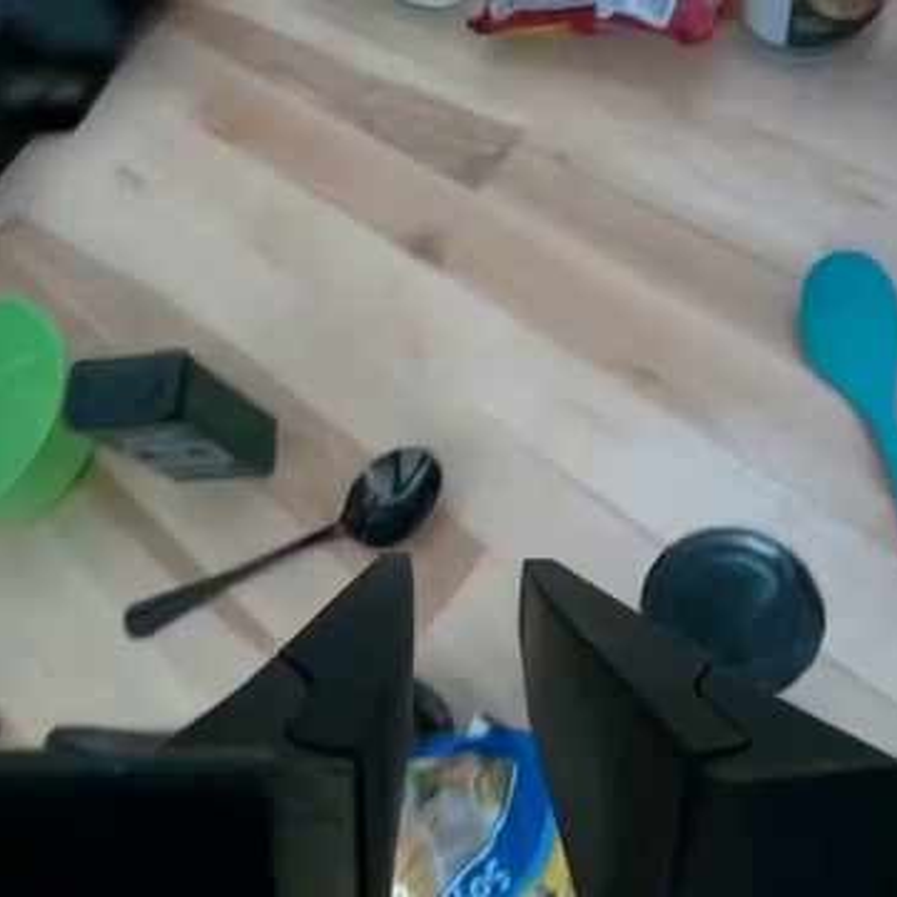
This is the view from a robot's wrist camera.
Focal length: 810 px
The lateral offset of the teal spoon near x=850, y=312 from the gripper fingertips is 164 mm to the right.
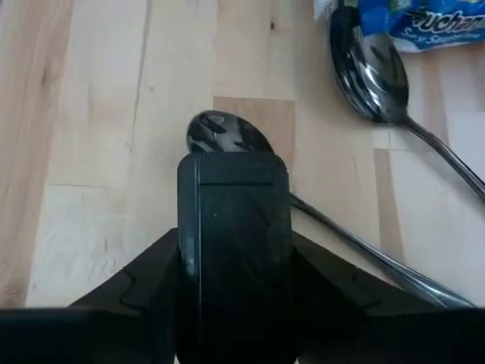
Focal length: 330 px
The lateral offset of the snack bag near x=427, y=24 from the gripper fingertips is 105 mm to the right.
